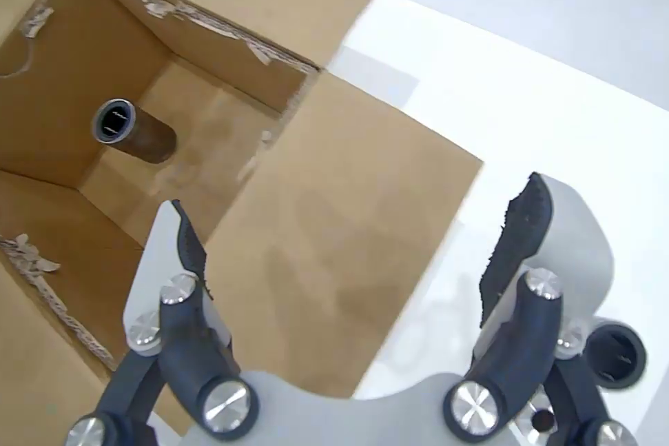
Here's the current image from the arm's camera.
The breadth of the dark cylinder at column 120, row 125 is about 48 mm.
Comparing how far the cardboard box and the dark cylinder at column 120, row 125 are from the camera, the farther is the dark cylinder.
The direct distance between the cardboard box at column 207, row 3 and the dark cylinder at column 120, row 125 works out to 204 mm.
